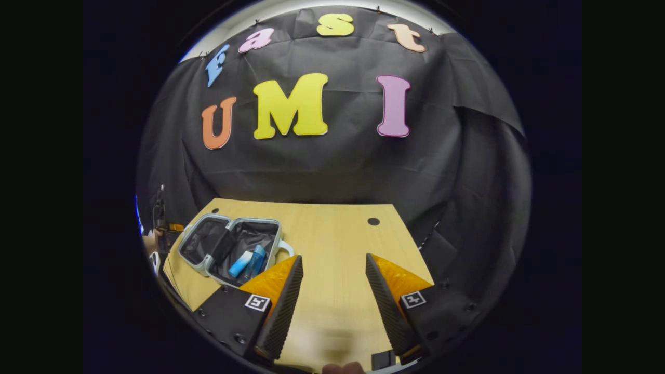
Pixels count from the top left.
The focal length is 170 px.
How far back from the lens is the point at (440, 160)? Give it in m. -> approximately 0.717 m
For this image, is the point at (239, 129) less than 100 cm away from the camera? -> yes
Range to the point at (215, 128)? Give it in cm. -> approximately 59.8 cm
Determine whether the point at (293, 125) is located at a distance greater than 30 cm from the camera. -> yes
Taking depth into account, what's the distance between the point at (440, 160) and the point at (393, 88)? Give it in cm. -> approximately 46.1 cm
